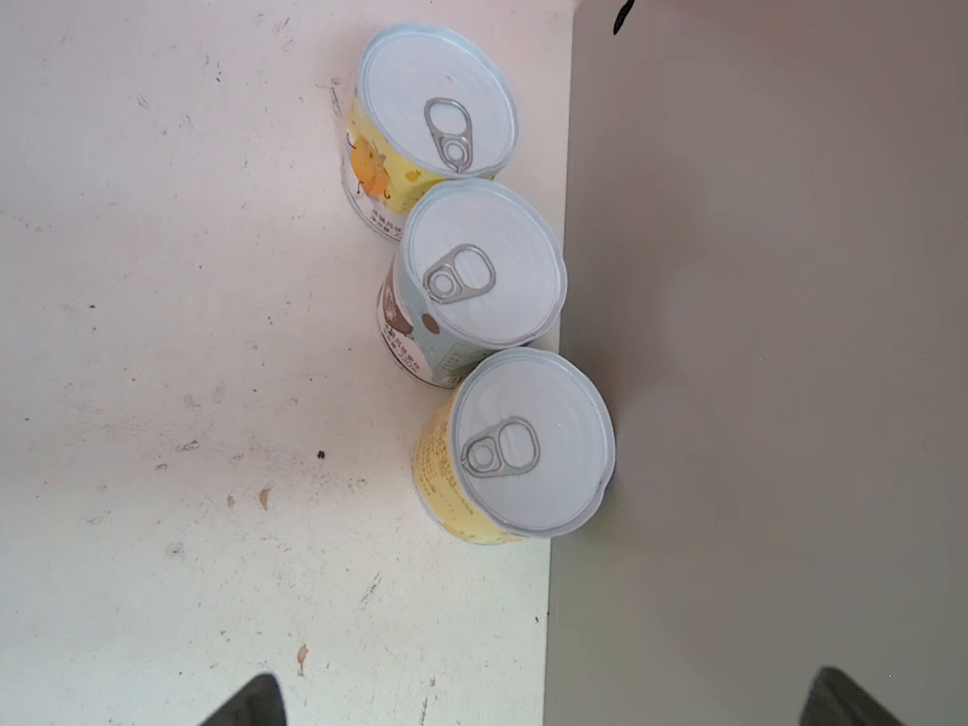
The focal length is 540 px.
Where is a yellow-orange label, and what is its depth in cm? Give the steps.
Position in the image: (464, 519)
Opposite edges: (426, 424), (484, 543)
Size in the image = sqrt((484 - 426)^2 + (543 - 424)^2) = 132 px
Real size: about 5.5 cm
Depth = focal length * real size / size in the image = 540 * 5.5 / 132 = 22.5 cm
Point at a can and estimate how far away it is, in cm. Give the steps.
Position in the image: (432, 123)
Opposite edges: (341, 168), (493, 65)
Size in the image = sqrt((493 - 341)^2 + (168 - 65)^2) = 184 px
Real size: about 8.8 cm
Depth = focal length * real size / size in the image = 540 * 8.8 / 184 = 25.8 cm
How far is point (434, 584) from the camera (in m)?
0.248
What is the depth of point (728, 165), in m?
0.203
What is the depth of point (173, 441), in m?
0.217
